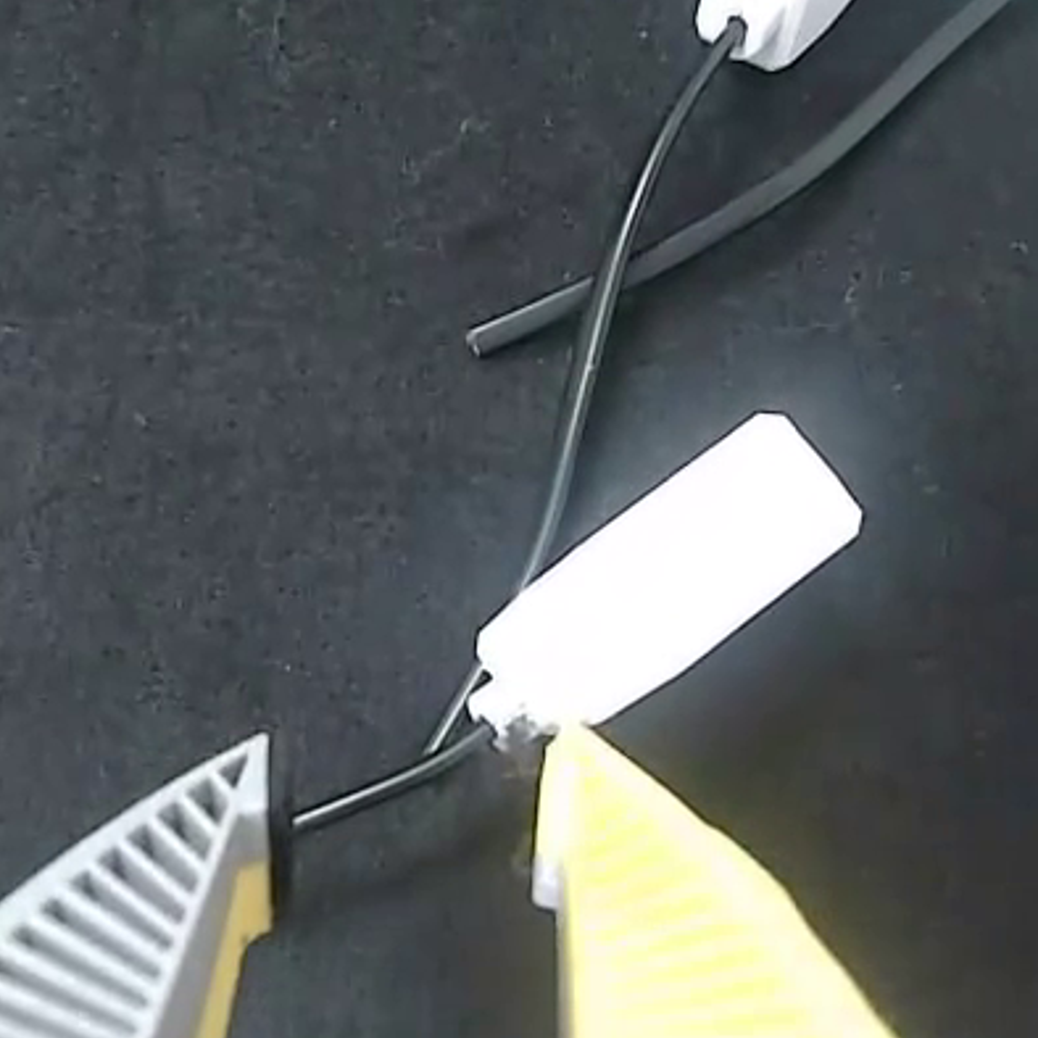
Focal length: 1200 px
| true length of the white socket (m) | 0.06 |
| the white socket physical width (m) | 0.02 |
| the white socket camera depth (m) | 0.16 |
